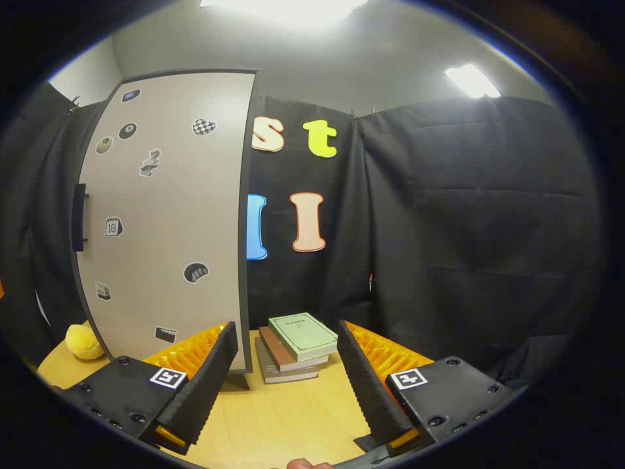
- What's the depth of the spot at pixel (199, 155) in this frame (inches)? No need to be exact. Leave out the unit.
= 13
- What's the depth of the spot at pixel (435, 178) in this frame (inches)? No need to be exact. Leave out the unit.
= 30
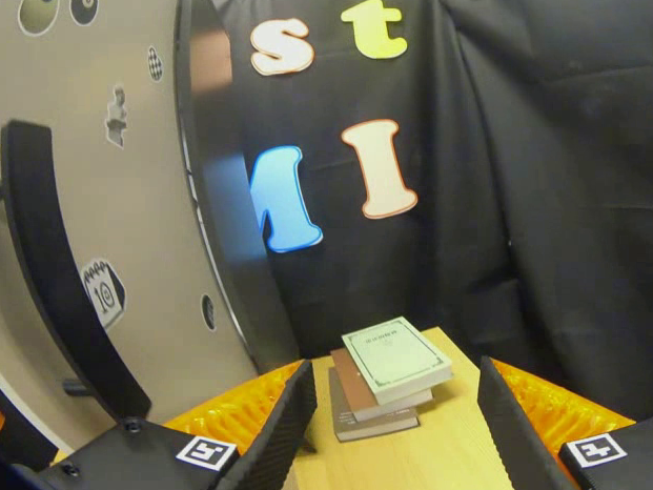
- What's the depth of the spot at pixel (287, 37) in this frame (inches)? No need to be exact. Leave out the unit.
= 30
- What's the depth of the spot at pixel (177, 308) in this frame (inches)? No need to be exact. Leave out the unit.
= 10
